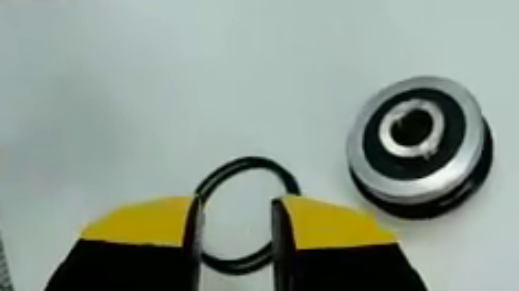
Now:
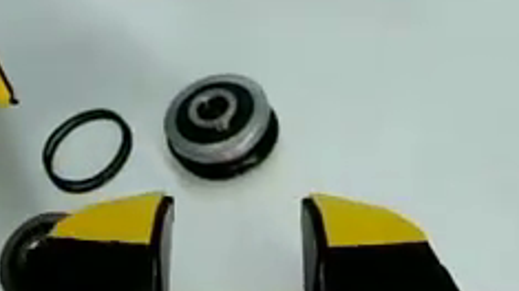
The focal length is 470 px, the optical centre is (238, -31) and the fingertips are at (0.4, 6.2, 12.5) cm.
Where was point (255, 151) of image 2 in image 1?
[472, 177]
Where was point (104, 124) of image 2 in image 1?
[261, 174]
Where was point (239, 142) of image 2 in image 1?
[452, 168]
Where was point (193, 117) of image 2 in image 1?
[387, 144]
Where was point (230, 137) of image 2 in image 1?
[441, 165]
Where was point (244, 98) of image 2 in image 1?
[449, 107]
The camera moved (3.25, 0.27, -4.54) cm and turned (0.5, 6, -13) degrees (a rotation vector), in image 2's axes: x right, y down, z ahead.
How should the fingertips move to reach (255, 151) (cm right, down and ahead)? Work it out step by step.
Same point in image 1: (472, 177)
Lens distortion: too large to triangulate
Depth by eye ≈ 16.3 cm
Right of the camera ≈ 0.6 cm
Down from the camera ≈ 6.7 cm
Offset = (right, down, depth) − fingertips = (0.6, 6.7, 16.3) − (0.4, 6.2, 12.5) = (0.2, 0.5, 3.8) cm
If I closed now, would that point be between the fingertips? no
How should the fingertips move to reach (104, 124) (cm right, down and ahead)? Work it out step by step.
Same point in image 1: (261, 174)
Lens distortion: large, but it has little effect on this depth
Corrected for the turn = (261, 174) rotated by (-0.5, -6, 13) degrees = (164, 174)
Shift in x = 164 − 104 = 60 px
Pixels from centre = 164 − 238 = -74 px
Depth = (focal length × move right − pixels from centre × move ahead) ÷ shift = (470 × 3.25 − (-74) × (-4.54)) ÷ 60 = (1527.5 − 335.96) ÷ 60 = 1191.54 ÷ 60 = 19.9 cm
Right of the camera ≈ -6.0 cm
Down from the camera ≈ 7.0 cm
Offset = (right, down, depth) − fingertips = (-6.0, 7.0, 19.9) − (0.4, 6.2, 12.5) = (-6.4, 0.8, 7.4) cm
If I closed now, would that point be between the fingertips? no
